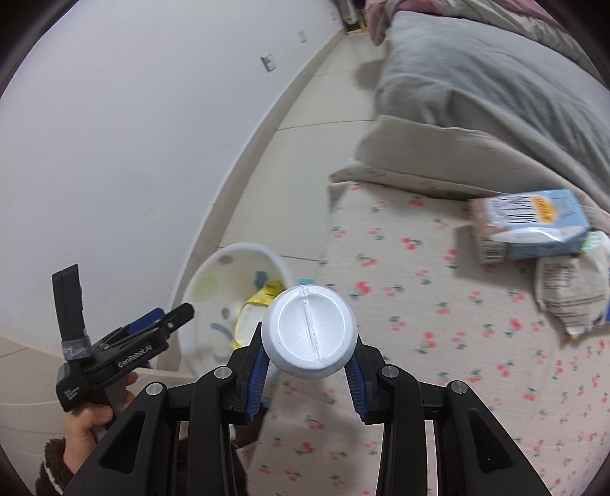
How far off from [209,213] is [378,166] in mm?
621

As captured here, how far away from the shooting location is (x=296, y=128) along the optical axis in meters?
0.861

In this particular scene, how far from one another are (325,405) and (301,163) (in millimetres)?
755

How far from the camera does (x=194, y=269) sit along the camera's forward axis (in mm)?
670

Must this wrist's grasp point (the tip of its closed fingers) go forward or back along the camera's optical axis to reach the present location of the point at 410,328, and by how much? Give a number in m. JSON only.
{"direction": "forward", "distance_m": 0.048}

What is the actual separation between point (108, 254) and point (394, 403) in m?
0.636

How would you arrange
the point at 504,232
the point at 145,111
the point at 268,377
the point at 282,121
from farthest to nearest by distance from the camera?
1. the point at 282,121
2. the point at 145,111
3. the point at 268,377
4. the point at 504,232

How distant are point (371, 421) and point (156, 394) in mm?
74

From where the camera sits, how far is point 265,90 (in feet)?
2.559

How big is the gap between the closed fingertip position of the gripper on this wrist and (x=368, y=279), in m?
0.097

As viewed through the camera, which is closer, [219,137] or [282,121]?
[219,137]

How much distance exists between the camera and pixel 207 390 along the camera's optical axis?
0.066 meters

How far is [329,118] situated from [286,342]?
3.187ft

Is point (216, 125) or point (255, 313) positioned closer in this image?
point (255, 313)

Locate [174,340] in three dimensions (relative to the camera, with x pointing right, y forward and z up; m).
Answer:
(-0.408, 0.620, -0.223)

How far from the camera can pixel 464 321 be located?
161 mm

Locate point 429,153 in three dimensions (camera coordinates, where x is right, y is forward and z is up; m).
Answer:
(0.105, 0.164, 0.098)

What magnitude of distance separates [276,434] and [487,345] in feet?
0.667

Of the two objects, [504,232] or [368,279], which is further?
[368,279]

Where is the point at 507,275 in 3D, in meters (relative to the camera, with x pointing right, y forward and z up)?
(0.183, 0.155, -0.007)

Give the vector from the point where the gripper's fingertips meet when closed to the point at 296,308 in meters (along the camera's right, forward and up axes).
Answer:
(-0.005, -0.033, 0.020)

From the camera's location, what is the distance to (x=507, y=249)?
133mm

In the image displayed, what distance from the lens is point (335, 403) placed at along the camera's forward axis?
175 millimetres

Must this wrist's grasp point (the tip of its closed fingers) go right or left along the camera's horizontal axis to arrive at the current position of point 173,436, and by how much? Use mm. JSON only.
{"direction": "left", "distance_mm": 47}

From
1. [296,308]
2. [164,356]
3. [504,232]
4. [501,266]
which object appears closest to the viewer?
[296,308]

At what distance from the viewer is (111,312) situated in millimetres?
443

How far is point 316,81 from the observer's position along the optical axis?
101.5 cm
